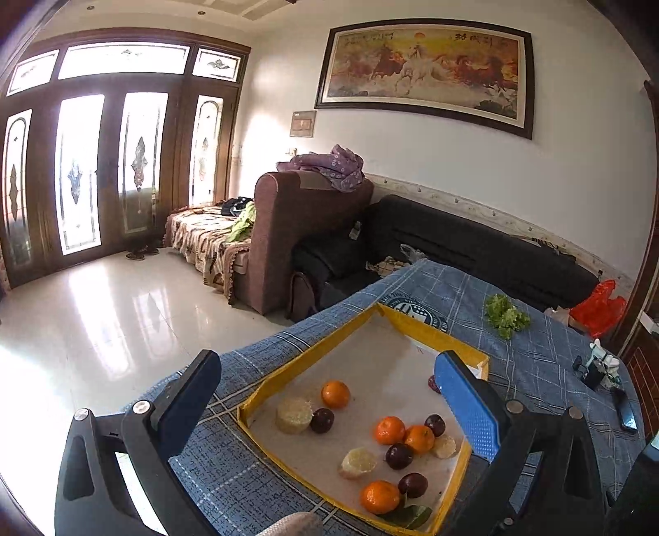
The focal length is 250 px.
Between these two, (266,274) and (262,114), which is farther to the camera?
(262,114)

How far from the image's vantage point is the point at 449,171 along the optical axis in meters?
1.57

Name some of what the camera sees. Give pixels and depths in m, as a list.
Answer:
- yellow-rimmed white tray (266, 386): 0.248 m

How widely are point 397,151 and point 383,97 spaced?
1.654 feet

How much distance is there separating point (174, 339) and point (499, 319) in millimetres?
1581

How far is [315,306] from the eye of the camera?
4.890ft

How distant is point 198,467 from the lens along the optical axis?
16.2 centimetres

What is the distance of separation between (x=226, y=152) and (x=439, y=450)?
136.19 inches

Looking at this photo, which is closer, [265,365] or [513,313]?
[265,365]

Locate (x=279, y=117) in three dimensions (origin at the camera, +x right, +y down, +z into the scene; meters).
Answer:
(-0.535, -1.759, 2.351)

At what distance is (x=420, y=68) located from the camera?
137.7 cm

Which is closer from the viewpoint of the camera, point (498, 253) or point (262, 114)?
point (498, 253)

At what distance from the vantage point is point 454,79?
1.26 metres

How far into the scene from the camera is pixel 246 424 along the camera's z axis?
0.702 ft

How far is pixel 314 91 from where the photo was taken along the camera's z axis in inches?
79.20

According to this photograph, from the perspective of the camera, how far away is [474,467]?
199mm

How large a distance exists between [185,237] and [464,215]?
7.352ft

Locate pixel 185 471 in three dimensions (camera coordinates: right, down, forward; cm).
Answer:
(-13.1, 17.9, 15.3)
